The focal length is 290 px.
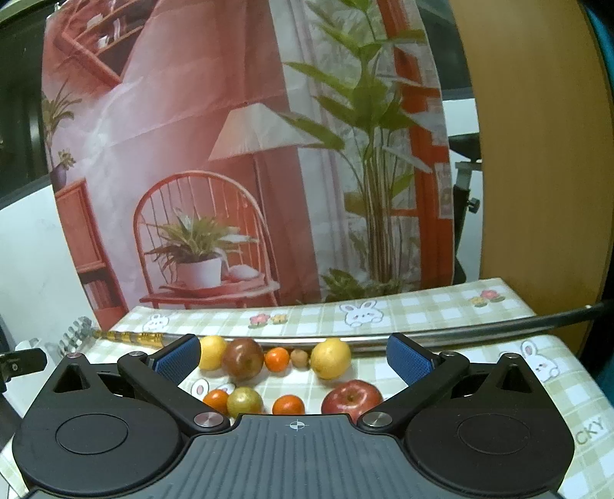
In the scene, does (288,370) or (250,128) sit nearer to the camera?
(288,370)

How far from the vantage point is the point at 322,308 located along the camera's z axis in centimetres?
57.4

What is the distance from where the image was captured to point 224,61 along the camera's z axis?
56.3 cm

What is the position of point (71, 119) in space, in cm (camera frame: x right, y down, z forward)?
(-72.6, -48.5, 62.5)

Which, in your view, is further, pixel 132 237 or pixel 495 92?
pixel 132 237

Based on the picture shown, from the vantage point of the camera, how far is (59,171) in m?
0.688

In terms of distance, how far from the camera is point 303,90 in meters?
0.588

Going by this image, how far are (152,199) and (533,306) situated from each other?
95.9 cm

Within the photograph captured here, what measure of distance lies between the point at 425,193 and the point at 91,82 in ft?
3.419

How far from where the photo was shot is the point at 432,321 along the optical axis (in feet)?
1.481

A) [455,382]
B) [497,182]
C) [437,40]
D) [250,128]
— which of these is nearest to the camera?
[455,382]

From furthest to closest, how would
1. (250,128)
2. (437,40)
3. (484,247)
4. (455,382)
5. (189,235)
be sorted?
(437,40) > (189,235) > (250,128) > (484,247) > (455,382)

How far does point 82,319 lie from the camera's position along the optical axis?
2.065 ft

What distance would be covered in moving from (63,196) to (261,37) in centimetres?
79.7

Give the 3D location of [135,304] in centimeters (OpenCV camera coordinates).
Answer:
(-54.0, 11.9, 86.2)

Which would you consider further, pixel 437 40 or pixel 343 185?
pixel 437 40

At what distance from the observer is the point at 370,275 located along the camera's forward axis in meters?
0.763

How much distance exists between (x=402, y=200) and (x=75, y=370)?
0.724 meters

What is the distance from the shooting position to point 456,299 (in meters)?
0.495

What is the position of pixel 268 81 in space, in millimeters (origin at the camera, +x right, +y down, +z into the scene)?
(-65, -450, 582)

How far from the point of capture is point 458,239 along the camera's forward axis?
0.929 metres

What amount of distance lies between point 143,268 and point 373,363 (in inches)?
28.75

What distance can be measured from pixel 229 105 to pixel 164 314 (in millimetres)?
540
